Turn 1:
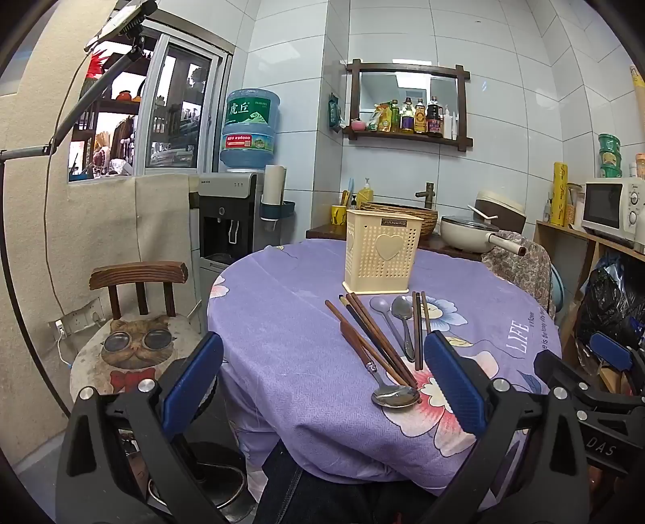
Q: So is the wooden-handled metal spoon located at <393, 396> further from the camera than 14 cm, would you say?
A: yes
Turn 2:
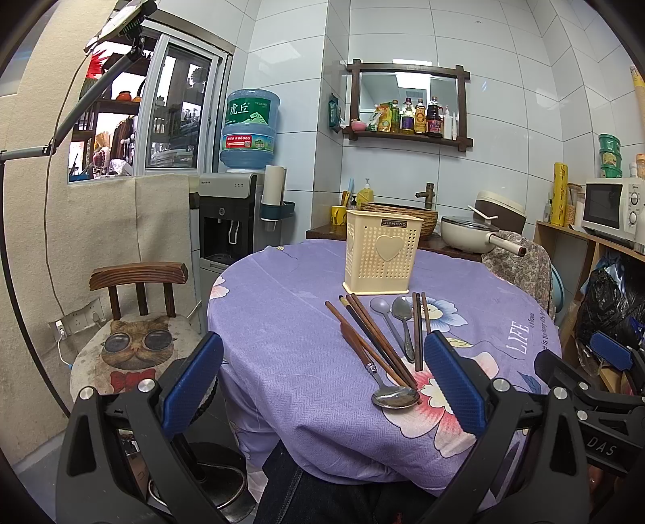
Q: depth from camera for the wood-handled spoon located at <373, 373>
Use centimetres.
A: about 25.7 cm
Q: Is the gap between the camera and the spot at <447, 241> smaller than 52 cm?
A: no
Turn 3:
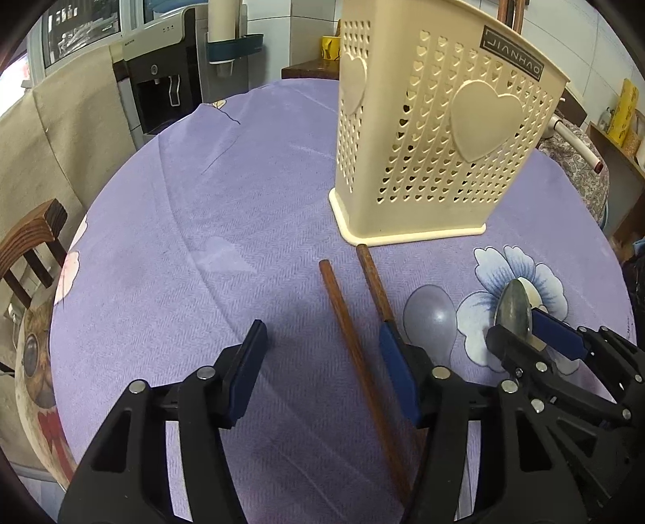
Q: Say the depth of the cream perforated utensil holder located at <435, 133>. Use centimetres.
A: about 10.1 cm
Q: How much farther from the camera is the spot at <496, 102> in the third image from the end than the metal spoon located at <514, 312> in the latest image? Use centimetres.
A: 88.5 cm
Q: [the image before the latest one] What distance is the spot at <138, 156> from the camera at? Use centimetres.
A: about 73.5 cm
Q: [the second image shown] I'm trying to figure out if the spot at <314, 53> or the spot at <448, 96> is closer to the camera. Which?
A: the spot at <314, 53>
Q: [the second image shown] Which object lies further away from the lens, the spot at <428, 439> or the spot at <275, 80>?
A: the spot at <275, 80>
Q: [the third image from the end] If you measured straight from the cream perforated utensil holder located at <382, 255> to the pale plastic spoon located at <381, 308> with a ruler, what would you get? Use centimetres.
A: about 10.6 cm
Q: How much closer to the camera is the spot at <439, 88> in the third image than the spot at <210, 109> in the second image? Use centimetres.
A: 94.1 cm
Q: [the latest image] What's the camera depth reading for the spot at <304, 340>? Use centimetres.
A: about 12.5 cm
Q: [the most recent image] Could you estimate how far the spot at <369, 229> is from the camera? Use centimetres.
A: about 15.7 cm
